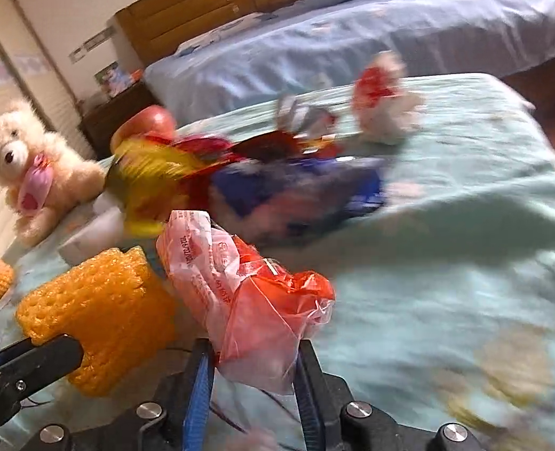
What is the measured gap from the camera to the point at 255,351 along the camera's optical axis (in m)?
0.099

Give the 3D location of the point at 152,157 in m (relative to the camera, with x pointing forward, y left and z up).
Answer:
(0.214, 0.085, 0.049)

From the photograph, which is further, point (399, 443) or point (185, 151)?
point (185, 151)

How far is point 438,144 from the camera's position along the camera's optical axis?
233 millimetres

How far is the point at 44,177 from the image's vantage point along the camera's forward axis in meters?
0.388

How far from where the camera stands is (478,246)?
0.498 ft

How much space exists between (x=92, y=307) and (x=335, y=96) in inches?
13.70

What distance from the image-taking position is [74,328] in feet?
0.413

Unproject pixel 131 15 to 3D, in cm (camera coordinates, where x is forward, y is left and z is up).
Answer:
(188.1, 100.8, 158.2)

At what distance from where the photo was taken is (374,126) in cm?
24.8

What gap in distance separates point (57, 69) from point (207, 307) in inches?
105.38

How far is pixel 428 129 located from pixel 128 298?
0.849ft

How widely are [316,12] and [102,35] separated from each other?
1623mm

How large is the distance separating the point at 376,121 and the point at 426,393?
0.651ft

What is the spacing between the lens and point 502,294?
129mm

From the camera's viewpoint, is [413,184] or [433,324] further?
[413,184]

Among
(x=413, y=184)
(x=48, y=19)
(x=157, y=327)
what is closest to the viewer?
(x=157, y=327)

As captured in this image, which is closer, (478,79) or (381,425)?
(381,425)

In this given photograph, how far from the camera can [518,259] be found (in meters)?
0.138

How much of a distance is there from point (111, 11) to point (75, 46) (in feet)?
1.229

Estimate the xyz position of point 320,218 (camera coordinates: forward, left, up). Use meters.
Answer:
(0.182, -0.024, 0.004)

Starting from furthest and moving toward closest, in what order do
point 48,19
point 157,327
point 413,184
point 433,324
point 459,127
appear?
point 48,19, point 459,127, point 413,184, point 157,327, point 433,324

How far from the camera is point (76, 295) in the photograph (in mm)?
128
